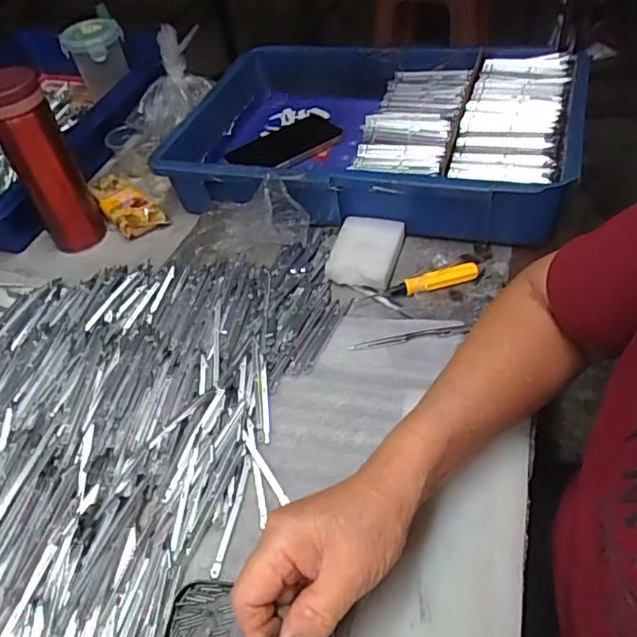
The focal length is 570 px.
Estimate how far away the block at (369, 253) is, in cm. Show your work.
Endpoints: (374, 218), (351, 286)
Actual size ≈ 7.1 cm
Apparent size = √((374 − 351)² + (286 − 218)²) = 72 px
Depth = focal length × actual size / apparent size = 570 × 7.1 / 72 = 56.2 cm
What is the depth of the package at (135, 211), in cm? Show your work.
Endpoints: (99, 178), (152, 231)
Actual size ≈ 8.8 cm
Apparent size = √((152 − 99)² + (231 − 178)²) = 75 px
Depth = focal length × actual size / apparent size = 570 × 8.8 / 75 = 66.9 cm
